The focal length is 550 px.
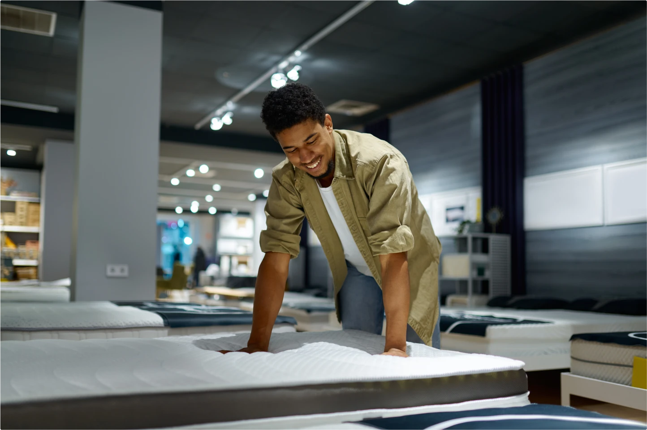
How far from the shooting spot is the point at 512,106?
6.15 meters

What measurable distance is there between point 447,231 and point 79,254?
4522 mm

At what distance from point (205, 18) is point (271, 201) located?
3.92 m

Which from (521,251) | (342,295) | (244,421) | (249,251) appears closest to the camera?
(244,421)

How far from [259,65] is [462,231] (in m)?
3.02

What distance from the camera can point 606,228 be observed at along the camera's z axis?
16.8ft

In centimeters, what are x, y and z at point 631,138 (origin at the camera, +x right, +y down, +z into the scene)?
(276, -69, 493)

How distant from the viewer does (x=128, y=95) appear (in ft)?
14.2

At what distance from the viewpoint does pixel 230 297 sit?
8.37 metres

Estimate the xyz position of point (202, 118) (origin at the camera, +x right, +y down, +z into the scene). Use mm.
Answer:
(-1848, -1476, 8391)

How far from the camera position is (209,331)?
9.09 ft

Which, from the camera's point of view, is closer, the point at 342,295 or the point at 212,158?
the point at 342,295

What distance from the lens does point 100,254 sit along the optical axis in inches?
162

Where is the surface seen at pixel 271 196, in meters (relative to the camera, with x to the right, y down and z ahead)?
(-0.17, -0.06, 1.81)

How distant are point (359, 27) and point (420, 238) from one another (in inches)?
156

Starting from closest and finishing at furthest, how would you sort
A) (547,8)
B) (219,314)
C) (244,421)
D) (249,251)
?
(244,421) < (219,314) < (547,8) < (249,251)

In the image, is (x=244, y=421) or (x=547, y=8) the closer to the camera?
(x=244, y=421)

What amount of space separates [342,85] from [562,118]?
8.64ft

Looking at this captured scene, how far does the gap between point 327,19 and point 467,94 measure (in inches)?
95.9

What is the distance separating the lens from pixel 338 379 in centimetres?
118

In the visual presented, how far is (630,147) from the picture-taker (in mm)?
4918

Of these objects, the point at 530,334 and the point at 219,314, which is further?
the point at 530,334

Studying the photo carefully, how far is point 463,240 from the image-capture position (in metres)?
6.38
